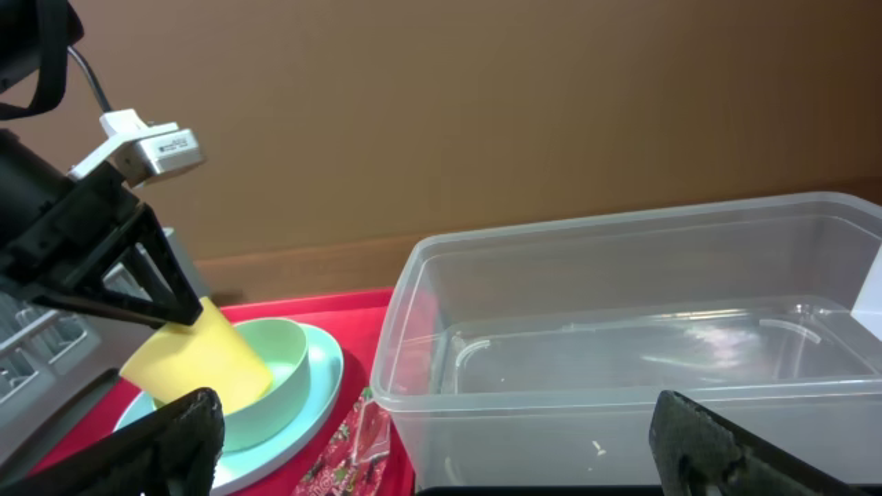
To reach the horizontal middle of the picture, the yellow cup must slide right.
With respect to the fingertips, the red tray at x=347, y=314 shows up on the left side of the frame.
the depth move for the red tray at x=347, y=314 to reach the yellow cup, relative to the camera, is closer
